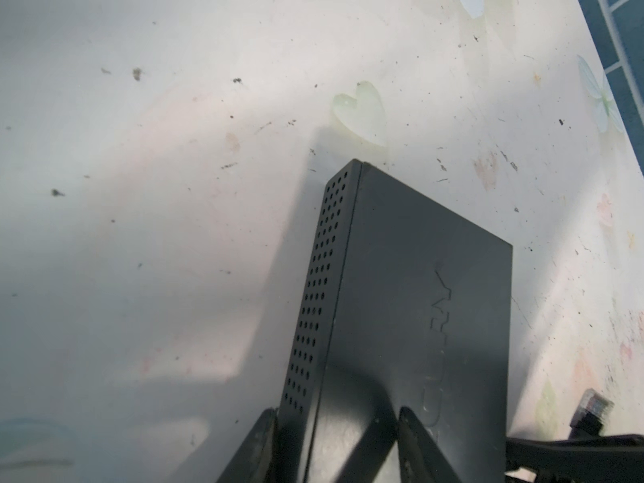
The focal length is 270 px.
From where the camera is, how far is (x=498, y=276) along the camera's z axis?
126mm

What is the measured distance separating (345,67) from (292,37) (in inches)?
1.12

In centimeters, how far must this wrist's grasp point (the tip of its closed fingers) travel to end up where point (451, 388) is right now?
4.8

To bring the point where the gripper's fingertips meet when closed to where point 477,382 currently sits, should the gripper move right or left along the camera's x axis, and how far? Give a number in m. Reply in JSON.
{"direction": "right", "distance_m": 0.061}

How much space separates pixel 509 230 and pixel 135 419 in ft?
0.732

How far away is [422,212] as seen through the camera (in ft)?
0.365

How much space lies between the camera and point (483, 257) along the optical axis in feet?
0.407

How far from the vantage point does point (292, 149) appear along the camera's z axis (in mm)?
122

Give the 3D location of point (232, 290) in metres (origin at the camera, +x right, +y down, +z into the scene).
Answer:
(-0.033, 0.017, 0.101)

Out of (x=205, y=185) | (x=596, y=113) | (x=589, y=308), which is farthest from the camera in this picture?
(x=596, y=113)

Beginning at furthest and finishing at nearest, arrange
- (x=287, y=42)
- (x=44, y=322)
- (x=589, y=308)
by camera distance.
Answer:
1. (x=589, y=308)
2. (x=287, y=42)
3. (x=44, y=322)

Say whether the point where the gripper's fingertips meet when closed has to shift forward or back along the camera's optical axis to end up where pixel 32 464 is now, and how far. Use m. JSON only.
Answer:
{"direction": "back", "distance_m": 0.018}

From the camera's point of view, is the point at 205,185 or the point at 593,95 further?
the point at 593,95

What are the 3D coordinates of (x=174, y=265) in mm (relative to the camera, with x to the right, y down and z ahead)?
(-50, 8, 95)

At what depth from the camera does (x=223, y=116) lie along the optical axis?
0.112 m

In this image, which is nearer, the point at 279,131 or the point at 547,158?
the point at 279,131

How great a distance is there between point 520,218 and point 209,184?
20.8 cm

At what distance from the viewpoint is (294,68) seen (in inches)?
5.14

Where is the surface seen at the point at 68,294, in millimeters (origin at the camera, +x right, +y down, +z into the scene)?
(-74, 15, 82)

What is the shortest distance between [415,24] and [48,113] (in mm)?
187

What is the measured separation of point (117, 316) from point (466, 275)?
13.2cm

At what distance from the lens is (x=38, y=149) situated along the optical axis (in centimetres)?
8.7

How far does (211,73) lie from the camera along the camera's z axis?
0.372 feet

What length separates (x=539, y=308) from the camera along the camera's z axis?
186 mm

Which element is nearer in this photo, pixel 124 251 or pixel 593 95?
pixel 124 251

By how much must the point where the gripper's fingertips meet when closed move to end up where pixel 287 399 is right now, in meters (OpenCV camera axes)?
(-0.016, -0.007, 0.001)

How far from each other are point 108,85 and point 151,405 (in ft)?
0.323
